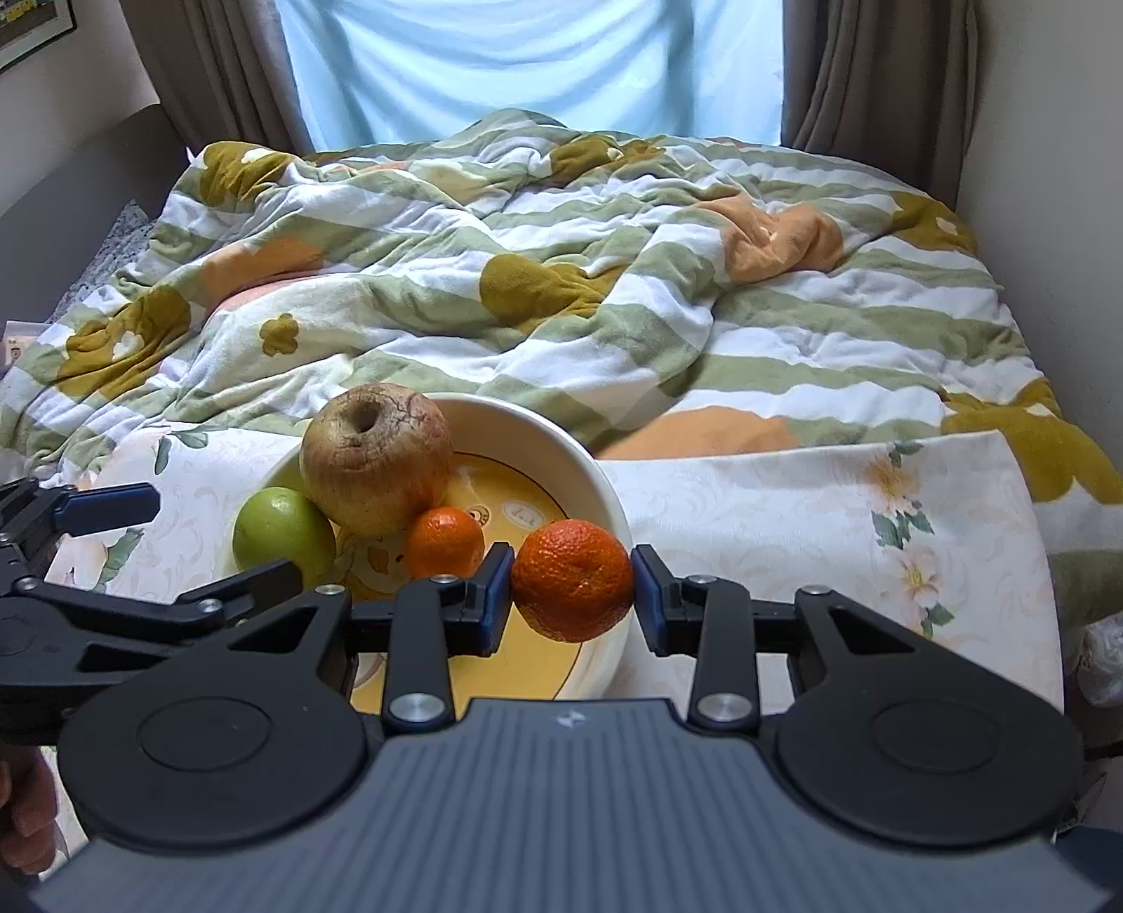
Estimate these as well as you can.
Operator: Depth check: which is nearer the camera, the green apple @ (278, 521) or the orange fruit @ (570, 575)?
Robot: The orange fruit
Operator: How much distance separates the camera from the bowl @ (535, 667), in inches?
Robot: 7.8 inches
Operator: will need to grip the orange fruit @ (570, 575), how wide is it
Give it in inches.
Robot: 1.2 inches
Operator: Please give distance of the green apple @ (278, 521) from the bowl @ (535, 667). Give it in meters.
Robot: 0.126 meters
